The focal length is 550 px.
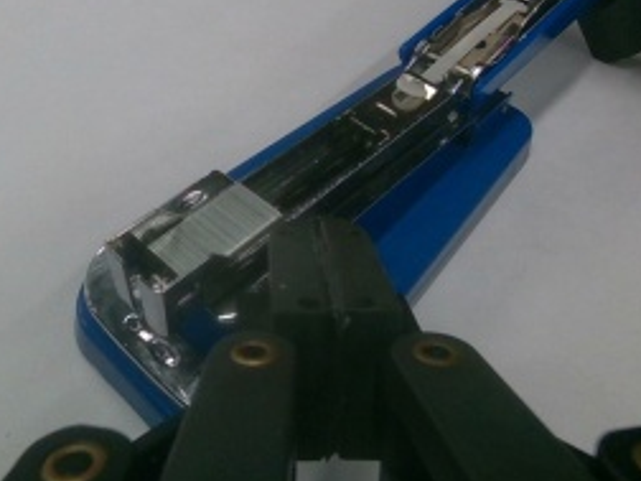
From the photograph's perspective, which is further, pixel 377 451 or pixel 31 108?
pixel 31 108

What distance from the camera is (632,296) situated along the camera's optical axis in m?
0.143

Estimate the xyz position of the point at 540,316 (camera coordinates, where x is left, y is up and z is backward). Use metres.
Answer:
(-0.051, -0.018, -0.136)

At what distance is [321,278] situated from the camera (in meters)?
0.082

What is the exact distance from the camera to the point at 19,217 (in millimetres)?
137

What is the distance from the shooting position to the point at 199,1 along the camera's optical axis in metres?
0.212

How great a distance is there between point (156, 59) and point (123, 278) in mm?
119

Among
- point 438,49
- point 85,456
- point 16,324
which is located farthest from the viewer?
point 438,49

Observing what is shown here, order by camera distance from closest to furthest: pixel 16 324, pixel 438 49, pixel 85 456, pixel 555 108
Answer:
pixel 85 456
pixel 16 324
pixel 438 49
pixel 555 108

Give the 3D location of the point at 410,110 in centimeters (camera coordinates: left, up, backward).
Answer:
(-2.1, 3.1, -13.2)

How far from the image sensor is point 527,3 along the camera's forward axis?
16.3cm

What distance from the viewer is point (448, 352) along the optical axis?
0.073 meters

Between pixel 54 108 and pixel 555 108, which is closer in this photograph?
pixel 54 108

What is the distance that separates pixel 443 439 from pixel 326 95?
0.462 ft

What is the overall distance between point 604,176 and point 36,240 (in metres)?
0.159

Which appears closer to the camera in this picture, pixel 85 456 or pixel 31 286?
pixel 85 456

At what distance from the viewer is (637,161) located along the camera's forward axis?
0.574 ft

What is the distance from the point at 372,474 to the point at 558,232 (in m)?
0.084

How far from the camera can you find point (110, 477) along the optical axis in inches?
2.16

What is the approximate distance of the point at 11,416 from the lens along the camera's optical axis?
0.349ft

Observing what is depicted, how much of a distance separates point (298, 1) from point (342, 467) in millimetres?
178

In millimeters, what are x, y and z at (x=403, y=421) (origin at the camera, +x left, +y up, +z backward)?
(-10, -22, -68)

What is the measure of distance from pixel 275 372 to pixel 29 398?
7.2cm
